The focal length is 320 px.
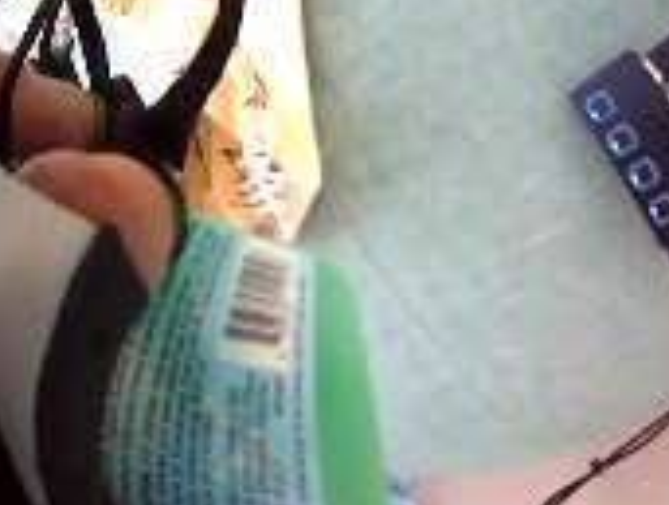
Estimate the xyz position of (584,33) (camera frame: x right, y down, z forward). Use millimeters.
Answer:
(113, -102, 92)

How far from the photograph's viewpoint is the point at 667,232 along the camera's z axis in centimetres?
8.7

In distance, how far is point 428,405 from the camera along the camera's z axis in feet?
0.73

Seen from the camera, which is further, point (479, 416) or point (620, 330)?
point (479, 416)

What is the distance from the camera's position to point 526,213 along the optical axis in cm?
14.1

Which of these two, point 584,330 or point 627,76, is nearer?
point 627,76

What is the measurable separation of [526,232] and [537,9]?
118mm

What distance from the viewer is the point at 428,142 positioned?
5.96 inches

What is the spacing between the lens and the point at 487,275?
0.537ft

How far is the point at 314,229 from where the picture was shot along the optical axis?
8.02 inches

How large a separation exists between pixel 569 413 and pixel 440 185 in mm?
193

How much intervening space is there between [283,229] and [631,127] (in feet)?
0.65

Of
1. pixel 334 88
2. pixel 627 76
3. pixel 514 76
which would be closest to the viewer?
pixel 627 76

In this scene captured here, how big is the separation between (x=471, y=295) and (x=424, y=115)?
10.4 cm

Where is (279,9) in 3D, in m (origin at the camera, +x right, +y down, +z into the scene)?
(-0.042, -0.129, 0.146)

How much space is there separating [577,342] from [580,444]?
121 millimetres

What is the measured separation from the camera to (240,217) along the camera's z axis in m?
0.22

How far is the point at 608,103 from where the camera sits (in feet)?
0.29

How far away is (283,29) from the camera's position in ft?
0.49

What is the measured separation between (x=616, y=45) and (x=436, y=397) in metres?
0.25

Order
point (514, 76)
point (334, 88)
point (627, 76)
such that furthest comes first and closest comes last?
point (334, 88) → point (514, 76) → point (627, 76)

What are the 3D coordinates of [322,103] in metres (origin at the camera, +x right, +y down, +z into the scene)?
(-0.010, -0.082, 0.171)
